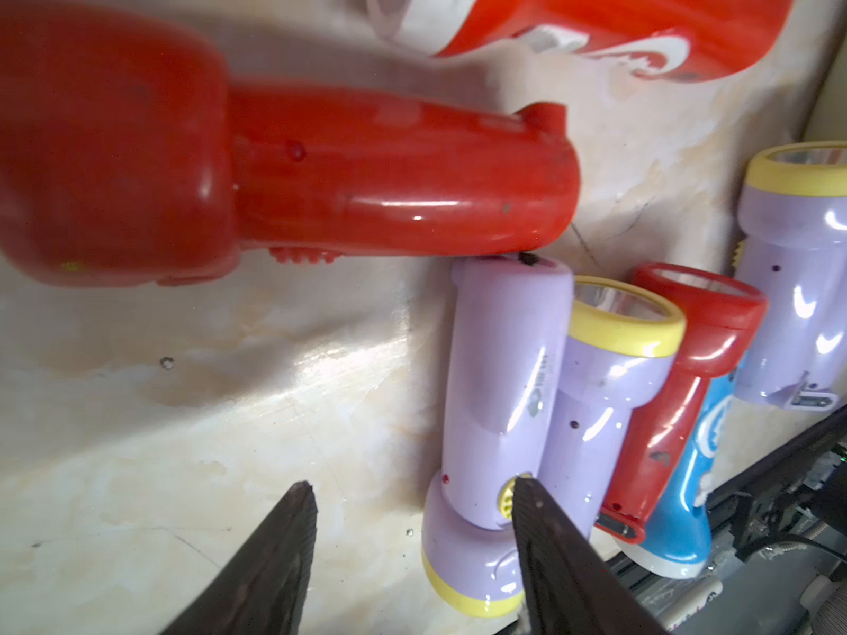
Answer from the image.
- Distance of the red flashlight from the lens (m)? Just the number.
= 0.064
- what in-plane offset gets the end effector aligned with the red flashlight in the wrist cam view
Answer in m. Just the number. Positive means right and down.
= [-0.023, -0.078]
